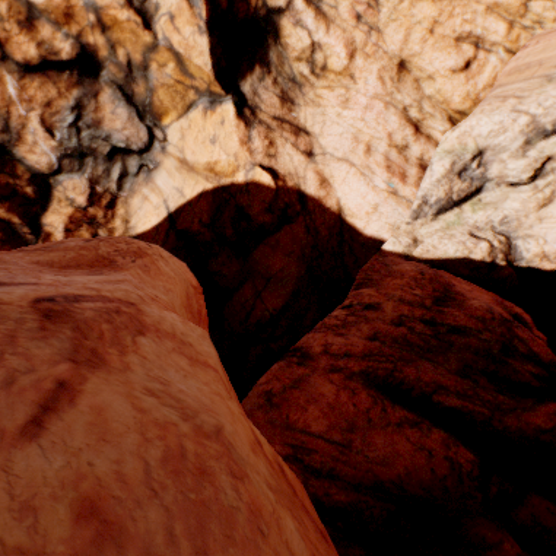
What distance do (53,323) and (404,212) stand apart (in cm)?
1267

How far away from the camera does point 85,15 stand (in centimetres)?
1320

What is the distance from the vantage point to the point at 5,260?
5426 mm

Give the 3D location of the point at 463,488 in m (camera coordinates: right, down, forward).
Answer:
(2.82, 3.17, 7.56)

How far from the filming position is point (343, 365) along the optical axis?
943 centimetres

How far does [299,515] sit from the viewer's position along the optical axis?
2302mm

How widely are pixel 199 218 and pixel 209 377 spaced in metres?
12.5

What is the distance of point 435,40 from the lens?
1486cm

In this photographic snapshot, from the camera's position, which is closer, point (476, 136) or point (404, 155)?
point (476, 136)

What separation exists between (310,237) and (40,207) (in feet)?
30.3

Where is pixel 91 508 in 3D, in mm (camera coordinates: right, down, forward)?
(-592, 720, 1525)

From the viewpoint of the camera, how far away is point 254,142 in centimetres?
1454

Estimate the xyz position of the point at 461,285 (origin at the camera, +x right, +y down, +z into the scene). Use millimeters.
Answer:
(4210, 118, 10938)

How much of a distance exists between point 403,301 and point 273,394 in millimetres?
3383

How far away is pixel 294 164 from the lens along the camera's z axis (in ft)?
48.3

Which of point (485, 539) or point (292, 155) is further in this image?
point (292, 155)

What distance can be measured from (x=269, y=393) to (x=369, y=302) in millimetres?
2916

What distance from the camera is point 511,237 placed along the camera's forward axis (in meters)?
12.9

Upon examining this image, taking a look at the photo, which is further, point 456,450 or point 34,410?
point 456,450

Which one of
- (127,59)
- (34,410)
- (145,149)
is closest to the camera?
(34,410)

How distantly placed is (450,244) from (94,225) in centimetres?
1146

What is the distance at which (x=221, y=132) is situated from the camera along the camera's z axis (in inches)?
579

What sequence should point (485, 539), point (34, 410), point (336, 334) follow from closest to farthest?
point (34, 410) → point (485, 539) → point (336, 334)
